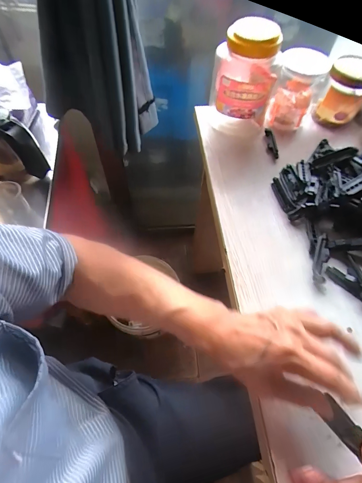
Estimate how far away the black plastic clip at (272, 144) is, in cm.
51.2
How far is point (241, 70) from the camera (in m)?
0.417
